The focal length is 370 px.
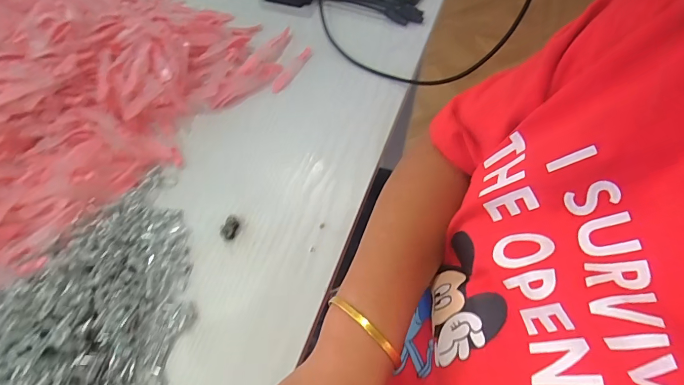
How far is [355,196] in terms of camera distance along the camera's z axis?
395mm

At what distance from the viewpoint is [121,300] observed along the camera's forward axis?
0.331 metres

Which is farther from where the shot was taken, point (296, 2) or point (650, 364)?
point (296, 2)

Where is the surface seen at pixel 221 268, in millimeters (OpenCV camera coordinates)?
(-116, 73, 357)

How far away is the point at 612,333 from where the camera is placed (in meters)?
0.170

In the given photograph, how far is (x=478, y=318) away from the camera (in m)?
0.243

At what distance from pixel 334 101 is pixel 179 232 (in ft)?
0.765

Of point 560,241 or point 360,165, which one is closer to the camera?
point 560,241

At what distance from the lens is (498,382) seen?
217 millimetres

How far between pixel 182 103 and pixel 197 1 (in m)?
0.200

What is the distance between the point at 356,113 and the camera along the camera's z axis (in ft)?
1.471

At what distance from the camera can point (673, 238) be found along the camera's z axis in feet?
0.570

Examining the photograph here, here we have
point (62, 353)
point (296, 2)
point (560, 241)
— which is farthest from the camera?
point (296, 2)

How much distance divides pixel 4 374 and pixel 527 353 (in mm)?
366

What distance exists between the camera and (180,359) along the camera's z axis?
324 mm

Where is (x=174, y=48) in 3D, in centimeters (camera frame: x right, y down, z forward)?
(-20.0, -17.2, 44.2)

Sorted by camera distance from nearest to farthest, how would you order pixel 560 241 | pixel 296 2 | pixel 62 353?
pixel 560 241
pixel 62 353
pixel 296 2

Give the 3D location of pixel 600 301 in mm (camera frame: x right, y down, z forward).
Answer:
(125, 52, 179)

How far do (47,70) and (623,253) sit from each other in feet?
1.745

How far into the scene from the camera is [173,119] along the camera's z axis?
1.410ft

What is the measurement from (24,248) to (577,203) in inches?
16.62

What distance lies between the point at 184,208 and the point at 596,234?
1.168 ft

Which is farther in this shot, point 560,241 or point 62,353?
point 62,353
